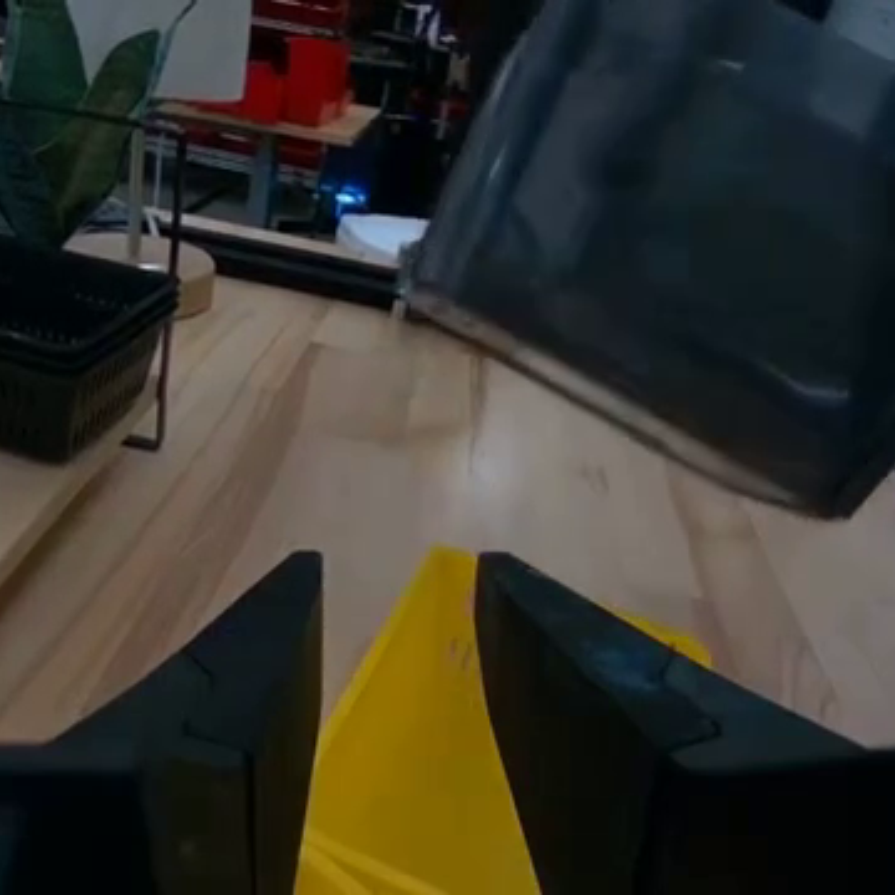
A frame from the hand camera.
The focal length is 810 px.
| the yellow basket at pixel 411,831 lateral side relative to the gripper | right |
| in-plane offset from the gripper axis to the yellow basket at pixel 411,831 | 2 cm right, 17 cm down |
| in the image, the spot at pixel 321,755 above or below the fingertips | below |
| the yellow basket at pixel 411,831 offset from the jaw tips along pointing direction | 13 cm |
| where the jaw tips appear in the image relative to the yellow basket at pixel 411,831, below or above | above |
